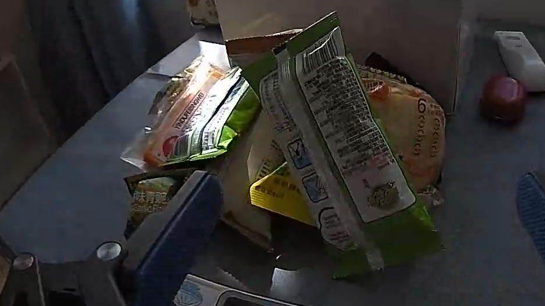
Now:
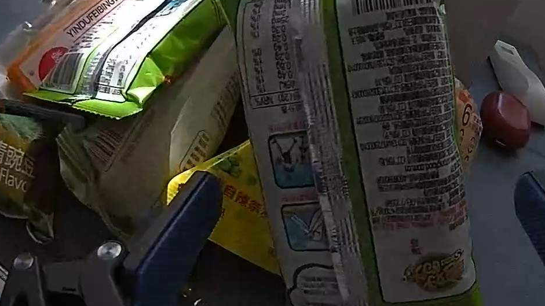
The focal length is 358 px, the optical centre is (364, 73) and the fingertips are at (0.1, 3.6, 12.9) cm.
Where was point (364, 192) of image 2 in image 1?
[334, 160]
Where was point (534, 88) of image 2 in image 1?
[530, 63]
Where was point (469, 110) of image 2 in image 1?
[424, 102]
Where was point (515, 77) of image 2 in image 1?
[515, 58]
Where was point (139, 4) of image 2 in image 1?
[213, 99]
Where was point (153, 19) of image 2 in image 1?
[224, 105]
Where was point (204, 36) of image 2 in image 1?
[255, 106]
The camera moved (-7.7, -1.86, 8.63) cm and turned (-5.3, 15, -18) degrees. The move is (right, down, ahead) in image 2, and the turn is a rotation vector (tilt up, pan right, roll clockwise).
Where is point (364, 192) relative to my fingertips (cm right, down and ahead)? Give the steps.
In image 1: (334, 160)
Lens distortion: small
With the camera's turn undone = (334, 160) rotated by (5.3, -15, 18) degrees = (216, 101)
Shift in x = 216 − 364 = -148 px
Pixels from centre = 216 − 364 = -148 px
Depth = (focal length × move right − pixels from centre × move ahead) ÷ shift = (358 × (-7.7) − (-148) × 8.63) ÷ (-148) = (-2756.6 − (-1277.24)) ÷ (-148) = -1479.36 ÷ (-148) = 10.0 cm
Right of the camera ≈ 0.0 cm
Down from the camera ≈ 3.5 cm
Offset = (right, down, depth) − fingertips = (0.0, 3.5, 10.0) − (0.1, 3.6, 12.9) = (-0.1, -0.1, -2.9) cm
Between the fingers? maybe
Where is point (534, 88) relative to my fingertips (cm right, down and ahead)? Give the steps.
In image 1: (530, 63)
Lens distortion: large, but it has little effect on this depth
With the camera's turn undone = (530, 63) rotated by (5.3, -15, 18) degrees = (428, 66)
Shift in x = 428 − 534 = -106 px
Pixels from centre = 428 − 364 = 64 px
Depth = (focal length × move right − pixels from centre × move ahead) ÷ shift = (358 × (-7.7) − 64 × 8.63) ÷ (-106) = (-2756.6 − 552.32) ÷ (-106) = -3308.92 ÷ (-106) = 31.2 cm
Right of the camera ≈ 16.1 cm
Down from the camera ≈ 1.5 cm
Offset = (right, down, depth) − fingertips = (16.1, 1.5, 31.2) − (0.1, 3.6, 12.9) = (16.0, -2.1, 18.3) cm
Between the fingers? no
